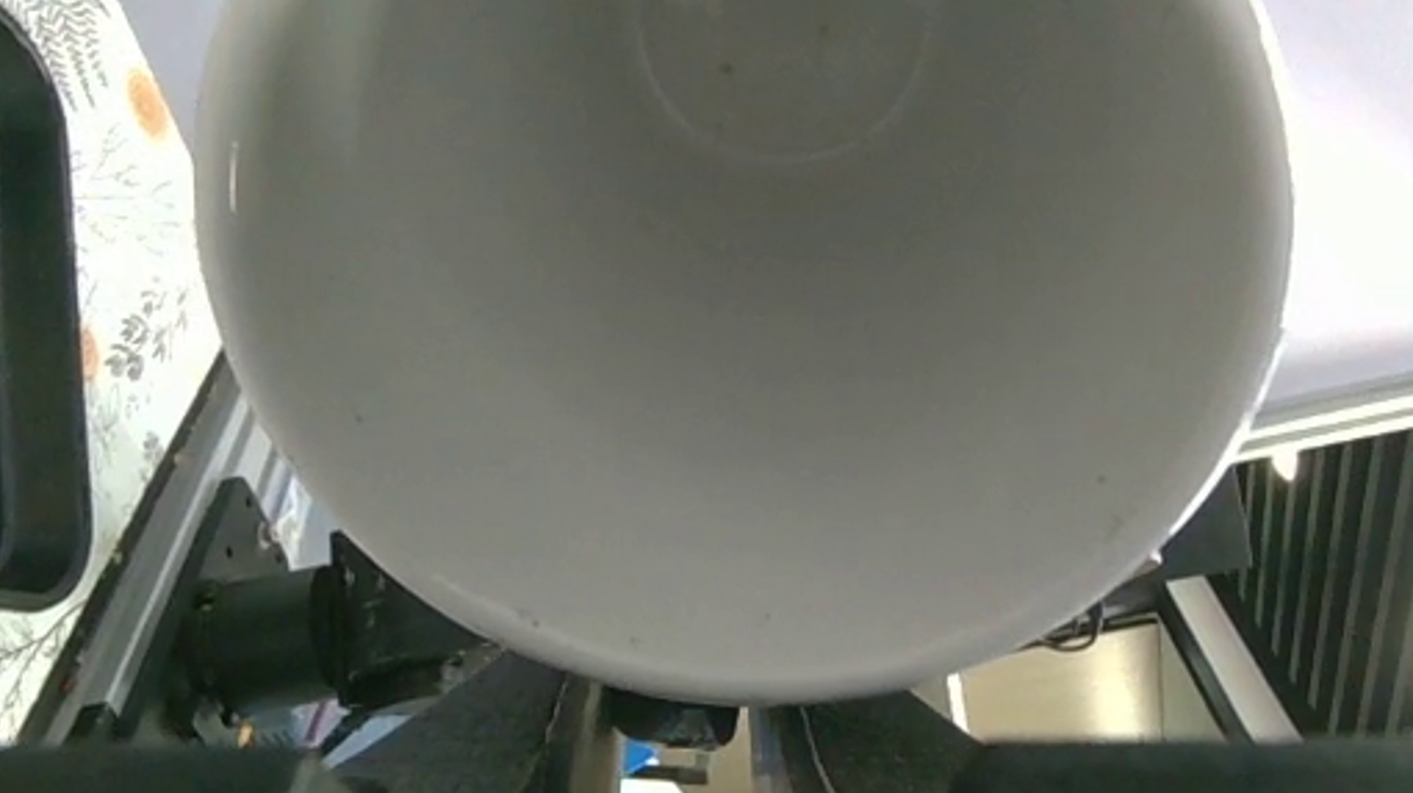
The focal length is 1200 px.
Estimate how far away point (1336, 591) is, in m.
3.73
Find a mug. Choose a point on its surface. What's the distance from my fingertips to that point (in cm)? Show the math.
Where the fingertips would meet: at (692, 557), depth ≈ 14.9 cm
Mug: at (749, 170), depth ≈ 13.9 cm
Forward = object depth − fingertip depth = 13.9 − 14.9 = -1.0 cm
Right of the fingertips ≈ 0.7 cm
Down from the fingertips ≈ -4.6 cm
Distance = √(forward² + right² + down²) = √((-1.0)² + 0.7² + (-4.6)²) = 4.8 cm
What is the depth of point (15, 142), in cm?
48.4
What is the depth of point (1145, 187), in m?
0.09
